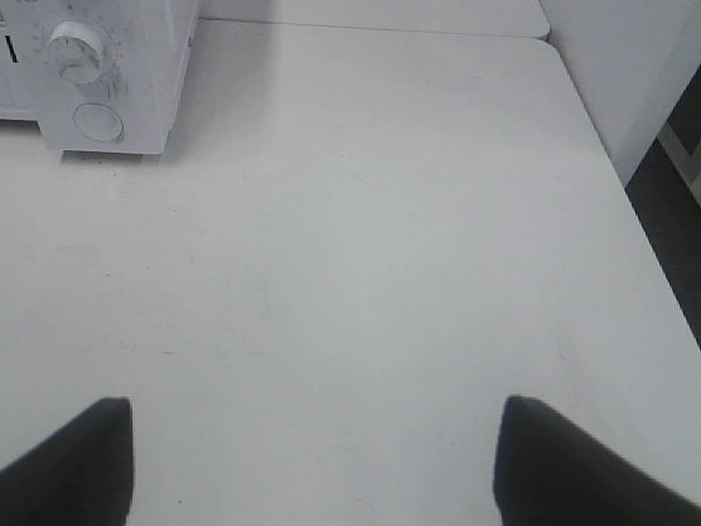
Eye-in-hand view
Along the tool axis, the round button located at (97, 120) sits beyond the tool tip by 395 millimetres.
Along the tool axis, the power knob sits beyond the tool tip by 346 millimetres.
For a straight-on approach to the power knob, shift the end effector 149 millimetres to the left and 66 millimetres up.
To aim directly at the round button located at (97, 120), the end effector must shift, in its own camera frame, up.
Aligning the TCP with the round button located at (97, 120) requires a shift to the left.
